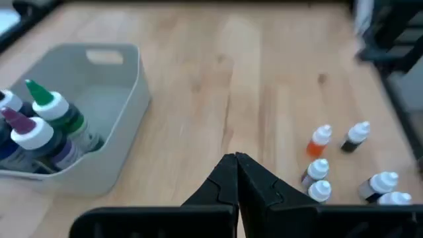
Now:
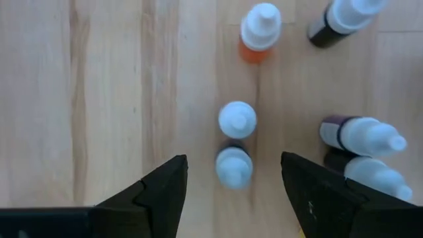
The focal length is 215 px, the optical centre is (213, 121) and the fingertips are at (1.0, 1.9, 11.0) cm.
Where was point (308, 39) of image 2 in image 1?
[340, 149]
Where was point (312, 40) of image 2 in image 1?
[342, 148]
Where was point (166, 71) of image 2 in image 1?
[271, 155]
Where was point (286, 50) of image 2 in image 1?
[330, 152]
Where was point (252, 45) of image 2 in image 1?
[319, 141]
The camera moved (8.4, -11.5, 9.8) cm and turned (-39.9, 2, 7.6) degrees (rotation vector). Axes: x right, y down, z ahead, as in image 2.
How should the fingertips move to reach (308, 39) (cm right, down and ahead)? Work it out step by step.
In image 1: (340, 149)
Lens distortion: small
Without the rotation = (340, 149) rotated by (39.9, -2, -7.6) degrees = (346, -36)
Disparity in y = -36 − 39 = -75 px
Pixels from centre = -36 − 121 = -157 px
Depth = (focal length × move down − pixels from centre × move ahead) / disparity = (215 × (-11.5) − (-157) × 9.8) / (-75) = (-2472.5 − (-1538.6)) / (-75) = -933.9 / (-75) = 12.5 cm
Right of the camera = (x − centre x) × depth / focal length = (308 − 213) × 12.5 / 215 = 5.5 cm
Down from the camera = (y − centre y) × depth / focal length = (39 − 121) × 12.5 / 215 = -4.8 cm
Offset = (right, down, depth) − fingertips = (5.5, -4.8, 12.5) − (1.0, 1.9, 11.0) = (4.5, -6.7, 1.5) cm
Would closing now pinch that exact spot? no
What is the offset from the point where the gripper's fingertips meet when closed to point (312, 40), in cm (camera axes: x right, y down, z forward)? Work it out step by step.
In image 1: (342, 148)
Lens distortion: small
Without the rotation = (342, 148) rotated by (39.9, -2, -7.6) degrees = (349, -38)
Disparity in y = -38 − 40 = -78 px
Pixels from centre = -38 − 121 = -159 px
Depth = (focal length × move down − pixels from centre × move ahead) / disparity = (215 × (-11.5) − (-159) × 9.8) / (-78) = (-2472.5 − (-1558.2)) / (-78) = -914.3 / (-78) = 11.7 cm
Right of the camera = (x − centre x) × depth / focal length = (312 − 213) × 11.7 / 215 = 5.4 cm
Down from the camera = (y − centre y) × depth / focal length = (40 − 121) × 11.7 / 215 = -4.4 cm
Offset = (right, down, depth) − fingertips = (5.4, -4.4, 11.7) − (1.0, 1.9, 11.0) = (4.4, -6.3, 0.7) cm
Would closing now pinch that exact spot? no
